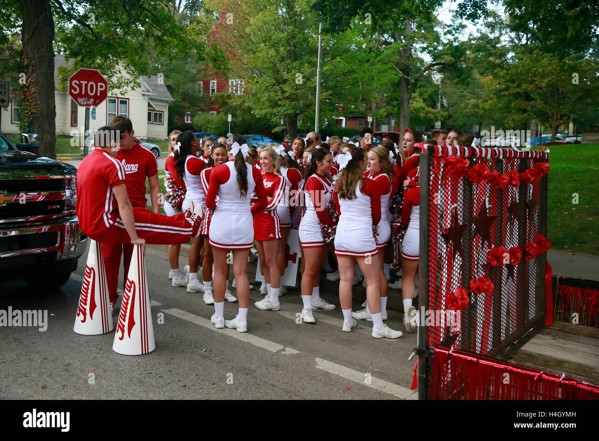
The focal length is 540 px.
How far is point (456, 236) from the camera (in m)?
3.838
